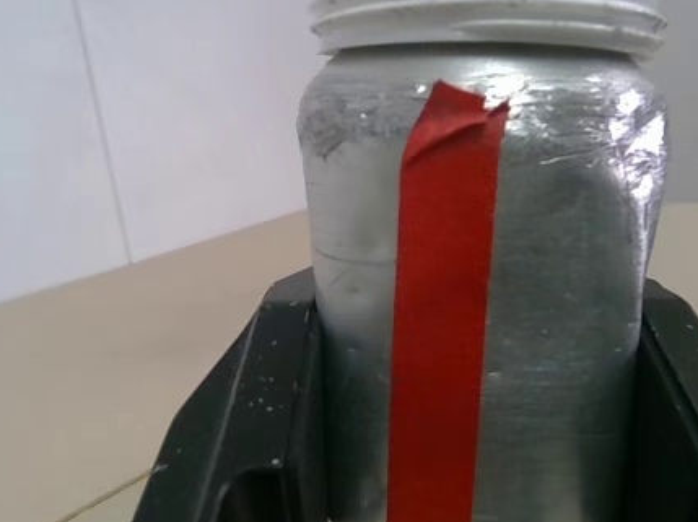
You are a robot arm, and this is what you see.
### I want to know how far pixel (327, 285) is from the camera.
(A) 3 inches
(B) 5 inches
(A)

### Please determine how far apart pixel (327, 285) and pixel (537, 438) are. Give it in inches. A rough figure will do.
1 inch.

